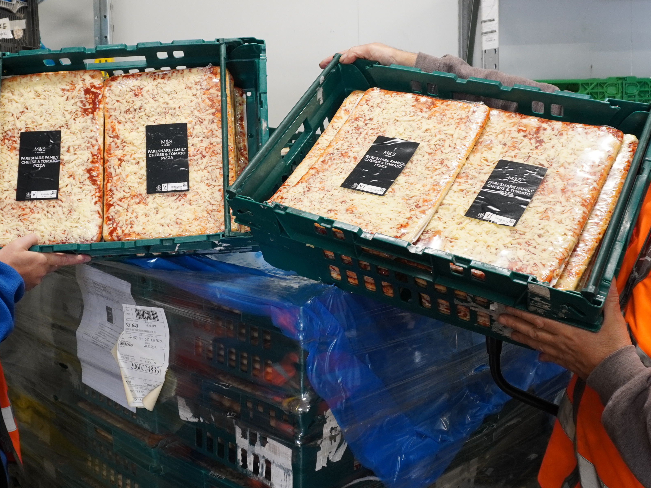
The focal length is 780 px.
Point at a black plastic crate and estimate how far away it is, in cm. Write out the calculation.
Location: (267, 435)
Endpoints: (176, 396), (370, 474)
Size in the image = sqrt((370 - 176)**2 + (474 - 396)**2) = 209 px
Physical size ~ 35.6 cm
Depth = focal length * physical size / size in the image = 780 * 35.6 / 209 = 132.9 cm
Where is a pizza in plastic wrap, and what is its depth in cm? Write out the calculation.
Location: (416, 174)
Endpoints: (272, 203), (487, 108)
Size in the image = sqrt((487 - 272)**2 + (203 - 108)**2) = 235 px
Physical size ~ 37.0 cm
Depth = focal length * physical size / size in the image = 780 * 37.0 / 235 = 122.8 cm
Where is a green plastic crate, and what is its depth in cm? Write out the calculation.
Location: (433, 266)
Endpoints: (228, 197), (635, 215)
Size in the image = sqrt((635 - 228)**2 + (215 - 197)**2) = 407 px
Physical size ~ 59.6 cm
Depth = focal length * physical size / size in the image = 780 * 59.6 / 407 = 114.2 cm
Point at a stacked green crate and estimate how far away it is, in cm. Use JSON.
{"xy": [635, 89], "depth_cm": 226.9}
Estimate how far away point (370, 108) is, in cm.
133.1
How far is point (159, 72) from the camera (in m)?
1.469
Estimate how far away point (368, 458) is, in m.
1.351
